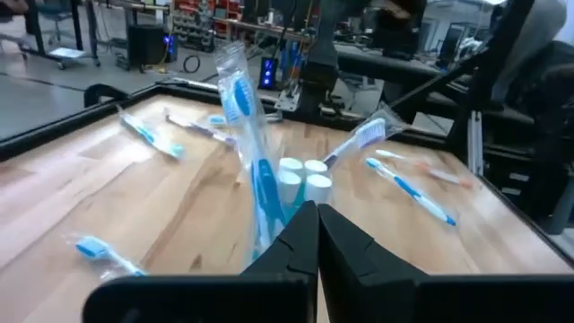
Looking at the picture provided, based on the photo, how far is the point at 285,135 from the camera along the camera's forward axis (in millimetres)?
603

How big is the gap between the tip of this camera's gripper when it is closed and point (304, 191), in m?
0.144

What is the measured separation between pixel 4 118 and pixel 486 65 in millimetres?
3166

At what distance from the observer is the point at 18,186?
32.1cm

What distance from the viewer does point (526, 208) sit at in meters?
0.733

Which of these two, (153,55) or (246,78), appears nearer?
(246,78)

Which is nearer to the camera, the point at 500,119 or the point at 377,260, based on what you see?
the point at 377,260

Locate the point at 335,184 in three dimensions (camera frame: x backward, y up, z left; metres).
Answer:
(-0.458, -0.031, -0.073)

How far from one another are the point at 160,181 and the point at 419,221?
35.6cm

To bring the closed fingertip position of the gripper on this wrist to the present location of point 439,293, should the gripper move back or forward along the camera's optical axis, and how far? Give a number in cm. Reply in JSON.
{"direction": "back", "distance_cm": 7.4}

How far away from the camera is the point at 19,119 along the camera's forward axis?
7.600ft

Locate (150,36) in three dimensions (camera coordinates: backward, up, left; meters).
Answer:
(-4.263, 1.896, 2.059)

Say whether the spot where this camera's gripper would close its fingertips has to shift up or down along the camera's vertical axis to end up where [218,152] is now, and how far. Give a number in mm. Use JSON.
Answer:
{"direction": "up", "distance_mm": 38}

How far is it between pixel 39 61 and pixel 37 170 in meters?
4.705

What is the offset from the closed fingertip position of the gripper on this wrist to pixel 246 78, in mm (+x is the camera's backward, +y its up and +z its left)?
(-90, 78, 40)

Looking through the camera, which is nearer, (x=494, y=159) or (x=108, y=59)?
(x=494, y=159)

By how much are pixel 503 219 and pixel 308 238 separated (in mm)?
506

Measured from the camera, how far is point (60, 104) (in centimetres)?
272.9

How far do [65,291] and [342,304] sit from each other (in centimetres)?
25.1

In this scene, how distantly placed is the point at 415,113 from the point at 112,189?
98.9cm

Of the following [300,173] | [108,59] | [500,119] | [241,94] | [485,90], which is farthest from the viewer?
[108,59]

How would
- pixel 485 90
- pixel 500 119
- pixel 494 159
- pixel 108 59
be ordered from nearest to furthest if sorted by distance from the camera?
pixel 485 90
pixel 494 159
pixel 500 119
pixel 108 59

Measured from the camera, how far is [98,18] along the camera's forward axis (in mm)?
4355

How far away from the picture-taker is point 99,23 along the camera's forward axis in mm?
4382

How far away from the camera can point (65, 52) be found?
3938mm

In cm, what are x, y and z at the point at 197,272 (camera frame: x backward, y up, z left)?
(-26.3, -9.8, 8.3)

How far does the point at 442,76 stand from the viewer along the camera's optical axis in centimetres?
63.9
